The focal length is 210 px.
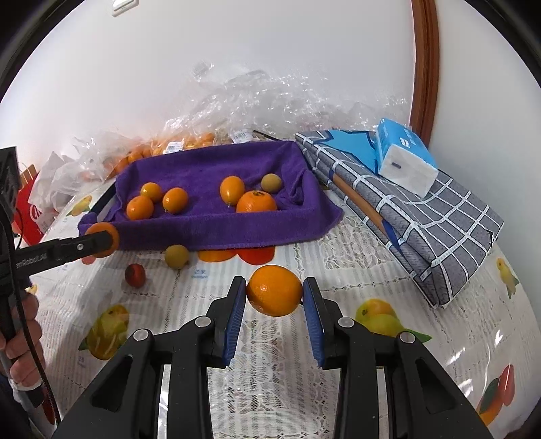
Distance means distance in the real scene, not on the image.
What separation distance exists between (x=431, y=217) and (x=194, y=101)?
1.769 ft

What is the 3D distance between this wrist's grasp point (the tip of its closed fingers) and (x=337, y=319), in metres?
0.06

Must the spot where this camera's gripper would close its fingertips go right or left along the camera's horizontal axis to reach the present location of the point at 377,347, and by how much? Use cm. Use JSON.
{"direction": "right", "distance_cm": 3.8}

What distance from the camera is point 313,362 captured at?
128mm

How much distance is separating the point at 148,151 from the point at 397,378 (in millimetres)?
576

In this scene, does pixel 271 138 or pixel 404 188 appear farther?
pixel 271 138

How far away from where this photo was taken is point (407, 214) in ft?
0.58

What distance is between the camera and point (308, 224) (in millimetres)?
204

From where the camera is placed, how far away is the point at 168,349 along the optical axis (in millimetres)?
60

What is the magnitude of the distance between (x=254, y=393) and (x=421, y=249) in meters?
0.18

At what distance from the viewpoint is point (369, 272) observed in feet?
0.61

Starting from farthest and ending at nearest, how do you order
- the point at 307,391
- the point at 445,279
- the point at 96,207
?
the point at 96,207 → the point at 445,279 → the point at 307,391

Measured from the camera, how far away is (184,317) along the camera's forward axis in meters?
0.16

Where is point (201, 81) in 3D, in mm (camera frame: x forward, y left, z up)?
(390, 177, 363)

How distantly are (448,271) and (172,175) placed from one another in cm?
42.5

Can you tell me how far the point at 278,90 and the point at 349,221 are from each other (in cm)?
35.9

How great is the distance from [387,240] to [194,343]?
0.677ft

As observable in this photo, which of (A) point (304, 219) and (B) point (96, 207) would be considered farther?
(B) point (96, 207)

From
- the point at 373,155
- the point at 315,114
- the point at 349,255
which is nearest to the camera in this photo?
the point at 349,255

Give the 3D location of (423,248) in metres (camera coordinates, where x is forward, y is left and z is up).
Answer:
(0.154, -0.136, -0.017)

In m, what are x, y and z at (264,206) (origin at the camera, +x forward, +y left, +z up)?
(0.209, 0.010, 0.023)

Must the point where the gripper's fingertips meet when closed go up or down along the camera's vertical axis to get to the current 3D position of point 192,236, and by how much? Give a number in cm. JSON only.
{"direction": "up", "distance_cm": 3.0}

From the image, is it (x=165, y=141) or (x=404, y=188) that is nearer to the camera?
(x=404, y=188)

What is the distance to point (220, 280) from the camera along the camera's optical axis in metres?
0.19

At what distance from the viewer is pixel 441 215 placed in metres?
0.22

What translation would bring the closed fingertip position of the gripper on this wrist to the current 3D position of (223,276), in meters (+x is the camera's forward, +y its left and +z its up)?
(0.062, 0.049, -0.008)

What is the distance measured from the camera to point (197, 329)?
0.07 m
